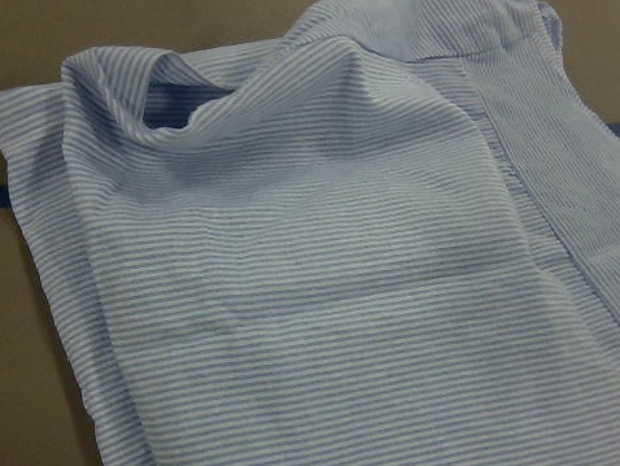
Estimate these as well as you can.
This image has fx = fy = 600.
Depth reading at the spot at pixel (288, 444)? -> 21.1 centimeters
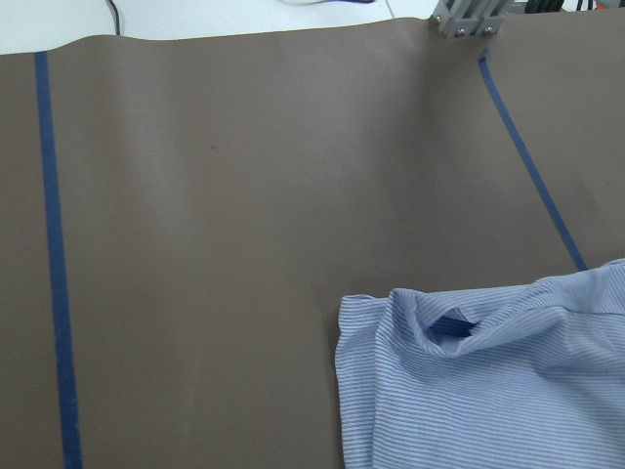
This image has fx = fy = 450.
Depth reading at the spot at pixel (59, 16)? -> 52.4 centimeters
